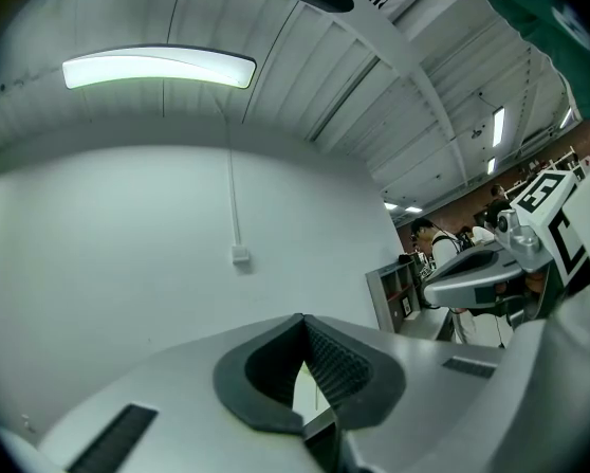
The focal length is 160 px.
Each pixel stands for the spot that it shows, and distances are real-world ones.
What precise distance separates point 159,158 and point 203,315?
106.1 centimetres

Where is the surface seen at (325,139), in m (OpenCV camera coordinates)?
(0.288, -0.950, 1.401)

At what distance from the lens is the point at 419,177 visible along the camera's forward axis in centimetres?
258.4

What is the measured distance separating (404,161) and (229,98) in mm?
2439

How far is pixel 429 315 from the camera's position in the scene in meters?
1.186

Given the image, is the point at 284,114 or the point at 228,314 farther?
the point at 284,114

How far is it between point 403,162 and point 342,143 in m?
1.291

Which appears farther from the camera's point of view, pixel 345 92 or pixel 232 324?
pixel 345 92

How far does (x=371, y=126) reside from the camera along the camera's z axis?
1369mm

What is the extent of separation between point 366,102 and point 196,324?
73.56 inches

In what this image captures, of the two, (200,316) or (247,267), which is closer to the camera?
(200,316)

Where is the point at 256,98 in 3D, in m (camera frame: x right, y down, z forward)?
(-0.281, -0.979, 0.920)

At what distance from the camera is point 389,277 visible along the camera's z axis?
1.389 meters

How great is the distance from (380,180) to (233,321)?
2806 millimetres

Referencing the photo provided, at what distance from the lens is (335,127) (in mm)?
1272

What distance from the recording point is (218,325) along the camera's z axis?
69.1cm

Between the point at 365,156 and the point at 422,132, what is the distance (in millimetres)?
857

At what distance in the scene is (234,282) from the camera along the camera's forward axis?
0.811 m

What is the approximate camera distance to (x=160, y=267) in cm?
66.1

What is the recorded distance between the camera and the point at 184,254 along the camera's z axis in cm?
74.1

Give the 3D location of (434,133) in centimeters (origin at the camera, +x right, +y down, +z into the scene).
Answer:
(186.3, -140.2, 150.9)
